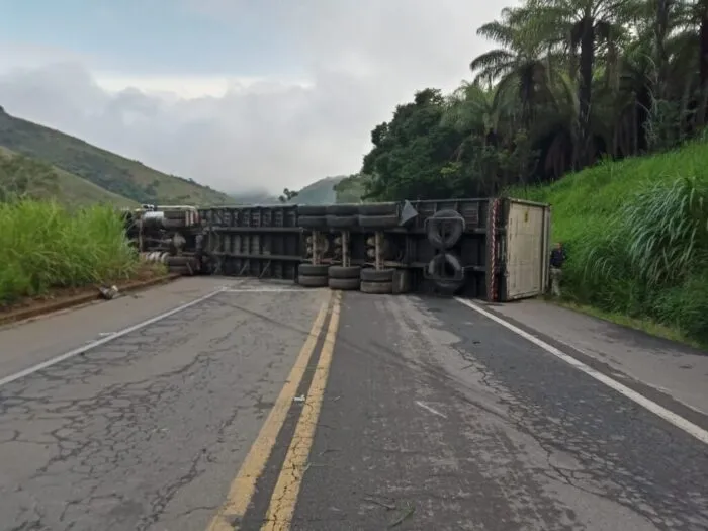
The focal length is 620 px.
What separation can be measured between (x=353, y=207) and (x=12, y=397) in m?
11.2

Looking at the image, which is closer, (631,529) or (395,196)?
(631,529)

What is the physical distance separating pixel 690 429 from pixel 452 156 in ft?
118

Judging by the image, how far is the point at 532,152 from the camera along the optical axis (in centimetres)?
3391

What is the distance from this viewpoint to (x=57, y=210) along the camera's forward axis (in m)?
15.0

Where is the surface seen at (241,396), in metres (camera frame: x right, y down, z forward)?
(-1.08, 1.26, 5.97)

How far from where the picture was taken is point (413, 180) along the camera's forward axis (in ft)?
129

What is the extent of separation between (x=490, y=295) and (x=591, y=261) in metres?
2.23

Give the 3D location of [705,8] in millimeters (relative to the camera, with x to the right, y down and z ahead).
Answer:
(13060, -9546, 23062)

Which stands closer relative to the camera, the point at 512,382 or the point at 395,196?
the point at 512,382

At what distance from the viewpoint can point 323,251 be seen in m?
17.5

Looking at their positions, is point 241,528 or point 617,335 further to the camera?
point 617,335

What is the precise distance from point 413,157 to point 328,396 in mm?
35515

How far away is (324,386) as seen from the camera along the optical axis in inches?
246

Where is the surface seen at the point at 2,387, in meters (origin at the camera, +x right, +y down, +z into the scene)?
(-3.63, 1.26, 6.41)

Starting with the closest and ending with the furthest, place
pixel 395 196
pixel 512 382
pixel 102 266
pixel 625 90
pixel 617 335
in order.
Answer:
pixel 512 382 → pixel 617 335 → pixel 102 266 → pixel 625 90 → pixel 395 196

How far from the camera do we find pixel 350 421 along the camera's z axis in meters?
5.17

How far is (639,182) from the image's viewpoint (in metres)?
16.2

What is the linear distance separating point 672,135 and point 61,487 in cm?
2481

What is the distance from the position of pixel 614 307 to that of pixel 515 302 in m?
2.23

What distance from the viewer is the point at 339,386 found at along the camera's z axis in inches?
246

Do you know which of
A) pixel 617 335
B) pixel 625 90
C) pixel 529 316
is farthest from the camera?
pixel 625 90

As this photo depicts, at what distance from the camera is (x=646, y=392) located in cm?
614
